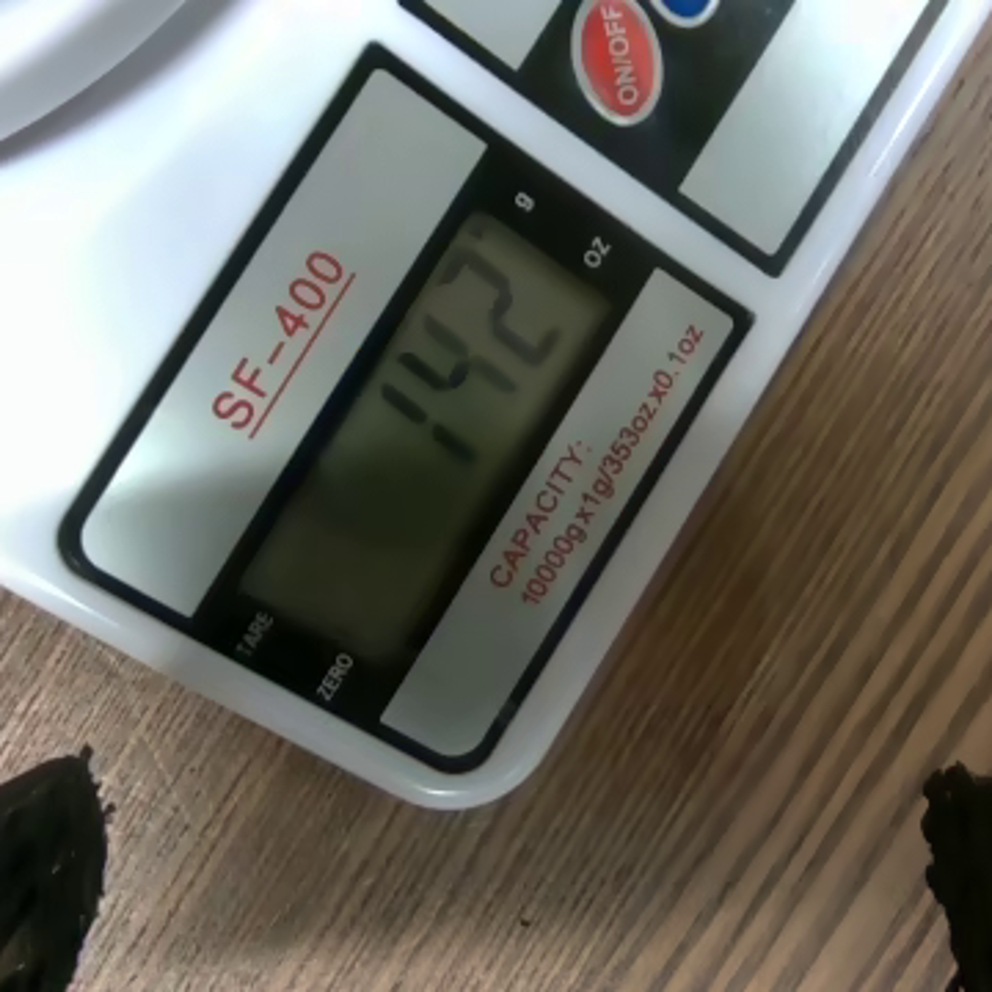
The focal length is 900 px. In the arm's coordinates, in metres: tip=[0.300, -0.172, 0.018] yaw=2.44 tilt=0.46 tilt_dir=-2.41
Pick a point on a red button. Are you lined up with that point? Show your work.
Red button: pixel (621, 53)
Spot straight below the gripper: (525, 774)
Error right in the picture ≈ 0.011 m
Error up in the picture ≈ 0.086 m
Picture right, in the arm's axes = (cos(yaw), sin(yaw)) = (cos(2.44), sin(2.44)) = (-0.764, 0.645)
Picture up, in the arm's axes = (-sin(yaw), cos(yaw)) = (-0.645, -0.764)
Move = error right × picture right + error up × picture up = 0.011 × (-0.764, 0.645) + 0.086 × (-0.645, -0.764) = (-0.064, -0.059) m
Goal = tip + move = (0.300, -0.172) + (-0.064, -0.059) = (0.236, -0.231) m
Distance to move = √((-0.064)² + (-0.059)²) = 0.087 m
Lined up (within 0.02 m)? 0.087 ≥ 0.02, so no
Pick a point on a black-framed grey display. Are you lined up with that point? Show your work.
Black-framed grey display: pixel (431, 414)
Spot straight below the gripper: (525, 774)
Error right in the picture ≈ -0.011 m
Error up in the picture ≈ 0.043 m
Picture right, in the arm's axes = (cos(yaw), sin(yaw)) = (cos(2.44), sin(2.44)) = (-0.764, 0.645)
Picture up, in the arm's axes = (-sin(yaw), cos(yaw)) = (-0.645, -0.764)
Move = error right × picture right + error up × picture up = -0.011 × (-0.764, 0.645) + 0.043 × (-0.645, -0.764) = (-0.019, -0.040) m
Goal = tip + move = (0.300, -0.172) + (-0.019, -0.040) = (0.281, -0.212) m
Distance to move = √((-0.019)² + (-0.040)²) = 0.044 m
Lined up (within 0.02 m)? 0.044 ≥ 0.02, so no
